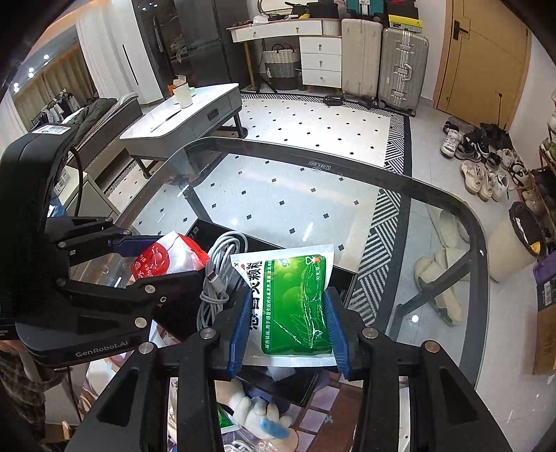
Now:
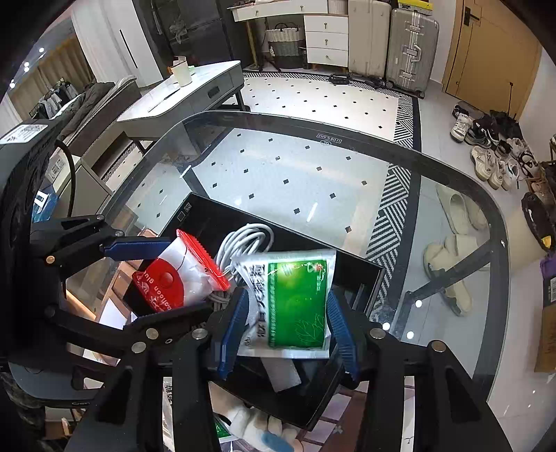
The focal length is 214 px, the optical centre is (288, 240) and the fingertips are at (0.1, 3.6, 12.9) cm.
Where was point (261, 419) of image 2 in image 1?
[260, 406]
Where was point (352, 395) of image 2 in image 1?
[340, 387]
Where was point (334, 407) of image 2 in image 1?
[325, 398]
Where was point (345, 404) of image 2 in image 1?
[334, 395]
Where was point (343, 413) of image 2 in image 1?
[333, 403]
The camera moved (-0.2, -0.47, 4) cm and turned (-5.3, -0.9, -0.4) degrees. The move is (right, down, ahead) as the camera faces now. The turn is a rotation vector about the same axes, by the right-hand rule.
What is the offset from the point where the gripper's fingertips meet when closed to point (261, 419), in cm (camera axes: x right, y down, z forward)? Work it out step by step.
Same point in image 1: (260, 406)
Lens distortion: too large to triangulate
Depth ~ 13.1 cm
Right of the camera ~ -2.3 cm
Down from the camera ~ 14.8 cm
From the fingertips = (right, down, depth) - fingertips = (-2.3, 14.8, 13.1) - (0.1, 3.6, 12.9) = (-2.4, 11.2, 0.2) cm
Between the fingers? no
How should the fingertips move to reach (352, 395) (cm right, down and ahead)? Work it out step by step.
Same point in image 1: (340, 387)
Lens distortion: too large to triangulate
Depth ~ 14.8 cm
Right of the camera ~ 5.7 cm
Down from the camera ~ 13.8 cm
From the fingertips = (right, down, depth) - fingertips = (5.7, 13.8, 14.8) - (0.1, 3.6, 12.9) = (5.6, 10.2, 1.9) cm
Between the fingers? no
